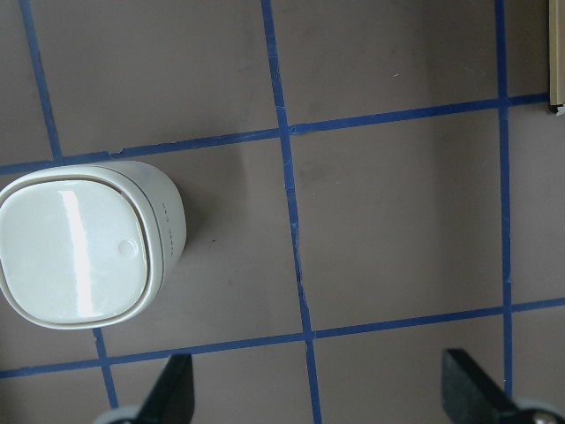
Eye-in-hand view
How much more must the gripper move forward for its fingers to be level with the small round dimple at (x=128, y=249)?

about 160 mm

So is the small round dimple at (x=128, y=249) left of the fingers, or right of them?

left

